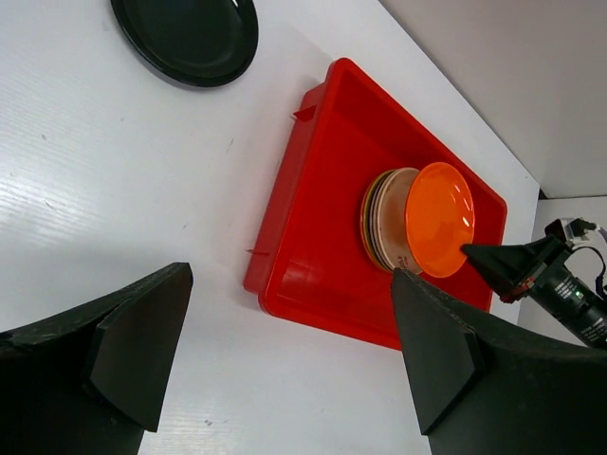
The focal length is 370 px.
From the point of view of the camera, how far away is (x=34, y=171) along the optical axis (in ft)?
0.982

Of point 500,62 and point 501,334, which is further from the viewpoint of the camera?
point 500,62

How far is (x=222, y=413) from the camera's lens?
0.405m

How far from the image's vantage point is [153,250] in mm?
358

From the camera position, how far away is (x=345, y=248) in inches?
20.09

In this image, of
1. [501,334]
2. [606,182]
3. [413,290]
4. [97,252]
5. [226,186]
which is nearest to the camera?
[501,334]

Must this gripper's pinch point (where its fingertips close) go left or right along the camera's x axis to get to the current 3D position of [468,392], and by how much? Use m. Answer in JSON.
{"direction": "right", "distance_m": 0.041}

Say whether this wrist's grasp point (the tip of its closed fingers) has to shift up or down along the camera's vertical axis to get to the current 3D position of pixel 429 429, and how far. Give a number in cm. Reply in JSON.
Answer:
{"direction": "down", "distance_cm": 3.9}

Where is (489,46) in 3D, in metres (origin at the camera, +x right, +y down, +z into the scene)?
(0.293, -0.290, 0.580)

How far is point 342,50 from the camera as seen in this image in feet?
1.660

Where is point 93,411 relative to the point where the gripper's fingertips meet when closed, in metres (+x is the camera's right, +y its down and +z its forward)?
(-0.041, 0.024, -0.067)

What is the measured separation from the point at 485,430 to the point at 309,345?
0.419 metres

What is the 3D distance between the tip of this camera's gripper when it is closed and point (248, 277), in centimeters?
26.9

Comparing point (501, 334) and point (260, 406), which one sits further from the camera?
point (260, 406)

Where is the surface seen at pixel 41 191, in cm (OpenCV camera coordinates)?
(-21.5, -3.2, 30.2)

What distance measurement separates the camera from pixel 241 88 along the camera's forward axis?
0.413 meters

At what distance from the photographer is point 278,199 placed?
412mm

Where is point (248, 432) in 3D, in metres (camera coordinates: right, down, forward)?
(-0.063, 0.232, 0.426)

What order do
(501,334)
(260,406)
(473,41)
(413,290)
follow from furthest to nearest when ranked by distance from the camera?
(473,41)
(260,406)
(413,290)
(501,334)

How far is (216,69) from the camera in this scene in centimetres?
38.2

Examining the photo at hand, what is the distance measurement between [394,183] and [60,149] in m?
0.375

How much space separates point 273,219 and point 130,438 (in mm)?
312

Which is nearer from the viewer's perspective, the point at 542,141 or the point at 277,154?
the point at 277,154

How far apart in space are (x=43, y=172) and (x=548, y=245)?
0.578 m

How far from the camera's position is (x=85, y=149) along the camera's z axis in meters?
0.321

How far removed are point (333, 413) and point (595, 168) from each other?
2.477 feet

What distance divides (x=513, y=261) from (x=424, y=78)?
13.06 inches
